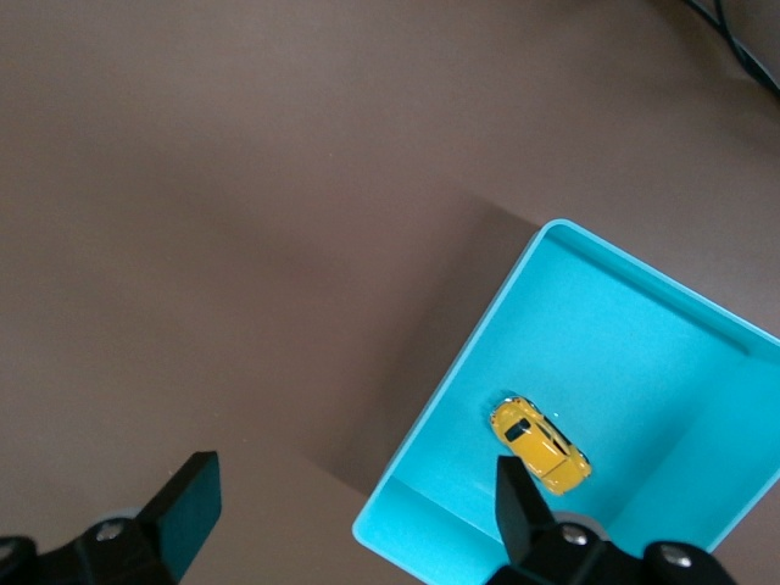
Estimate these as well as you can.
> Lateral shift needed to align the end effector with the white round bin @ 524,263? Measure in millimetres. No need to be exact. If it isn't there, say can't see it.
can't see it
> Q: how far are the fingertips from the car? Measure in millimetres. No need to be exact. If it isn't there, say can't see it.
313 mm, roughly.
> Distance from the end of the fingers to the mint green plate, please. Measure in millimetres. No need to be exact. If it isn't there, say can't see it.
can't see it
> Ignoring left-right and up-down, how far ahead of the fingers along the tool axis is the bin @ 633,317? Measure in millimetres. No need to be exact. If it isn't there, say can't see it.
It's 267 mm.
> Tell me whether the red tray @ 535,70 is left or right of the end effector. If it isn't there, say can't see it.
can't see it
